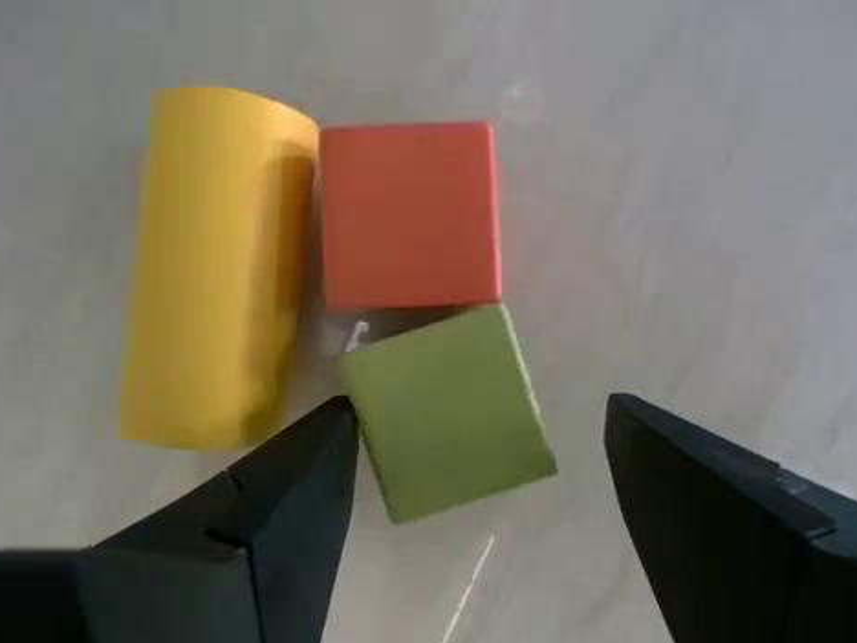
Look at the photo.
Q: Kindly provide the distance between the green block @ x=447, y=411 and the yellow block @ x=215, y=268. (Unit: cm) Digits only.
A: 4.5
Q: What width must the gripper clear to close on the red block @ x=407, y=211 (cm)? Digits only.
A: 2.8
